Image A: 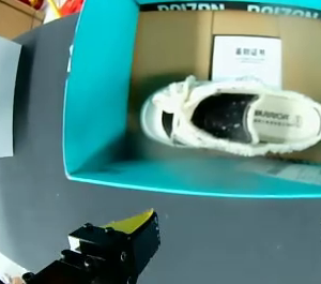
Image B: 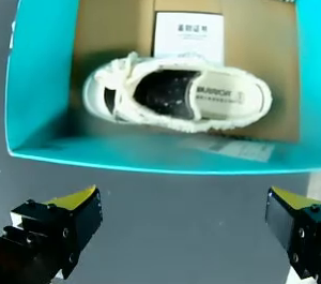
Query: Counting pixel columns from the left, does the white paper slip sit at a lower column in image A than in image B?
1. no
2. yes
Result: 1. no
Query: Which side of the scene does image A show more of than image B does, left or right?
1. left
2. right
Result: 1. left
